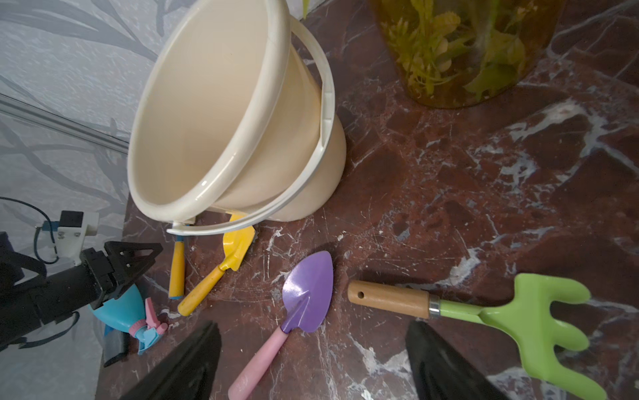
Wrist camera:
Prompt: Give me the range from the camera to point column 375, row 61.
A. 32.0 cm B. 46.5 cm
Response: A

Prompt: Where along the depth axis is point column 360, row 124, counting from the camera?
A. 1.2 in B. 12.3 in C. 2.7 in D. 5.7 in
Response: B

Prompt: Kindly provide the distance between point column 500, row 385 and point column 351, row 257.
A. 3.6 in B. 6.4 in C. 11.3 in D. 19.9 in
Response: B

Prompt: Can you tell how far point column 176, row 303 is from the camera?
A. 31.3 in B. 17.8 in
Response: B

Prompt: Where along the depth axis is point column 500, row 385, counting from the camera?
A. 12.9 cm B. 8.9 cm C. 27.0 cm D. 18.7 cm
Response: D

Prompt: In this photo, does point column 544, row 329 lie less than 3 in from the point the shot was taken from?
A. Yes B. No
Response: B

